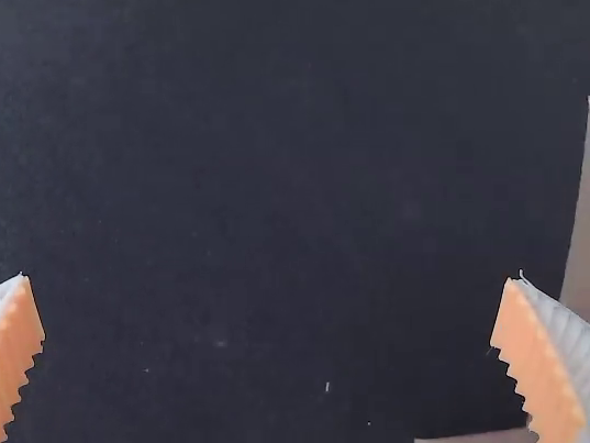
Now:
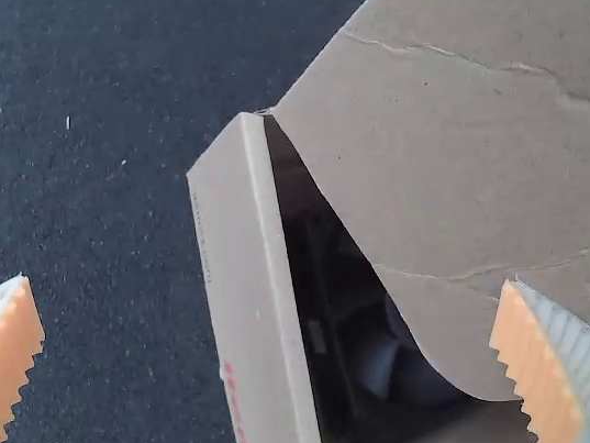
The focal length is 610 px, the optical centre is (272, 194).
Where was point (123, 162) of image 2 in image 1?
[370, 425]
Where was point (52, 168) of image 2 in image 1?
[310, 424]
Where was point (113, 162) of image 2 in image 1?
[362, 425]
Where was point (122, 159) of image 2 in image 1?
[369, 424]
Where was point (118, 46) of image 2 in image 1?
[378, 326]
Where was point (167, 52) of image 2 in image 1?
[417, 336]
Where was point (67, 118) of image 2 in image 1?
[329, 384]
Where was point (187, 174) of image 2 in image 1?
[418, 440]
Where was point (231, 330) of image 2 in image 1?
out of view
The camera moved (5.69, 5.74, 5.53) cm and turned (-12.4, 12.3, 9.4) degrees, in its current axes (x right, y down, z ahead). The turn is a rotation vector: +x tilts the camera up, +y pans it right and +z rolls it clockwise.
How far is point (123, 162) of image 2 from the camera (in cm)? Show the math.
Match in image 1: (370, 425)
Lens distortion: too large to triangulate
Depth ≈ 23.0 cm
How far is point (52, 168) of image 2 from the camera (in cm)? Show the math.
Match in image 1: (310, 424)
Lens distortion: too large to triangulate
Depth ≈ 22.1 cm
